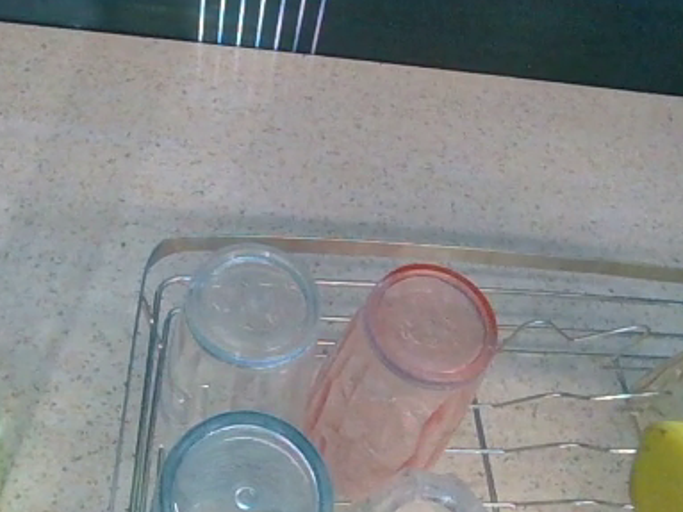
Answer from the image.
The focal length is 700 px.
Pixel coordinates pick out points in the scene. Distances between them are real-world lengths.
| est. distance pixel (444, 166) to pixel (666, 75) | 286 millimetres. |
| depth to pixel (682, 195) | 655 millimetres. |
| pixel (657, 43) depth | 693 millimetres. |
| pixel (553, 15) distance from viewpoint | 657 millimetres. |
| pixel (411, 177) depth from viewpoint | 599 millimetres. |
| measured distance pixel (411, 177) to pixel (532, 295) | 138 millimetres. |
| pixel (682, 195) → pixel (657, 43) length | 157 millimetres. |
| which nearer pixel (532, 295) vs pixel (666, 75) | Pixel (532, 295). |
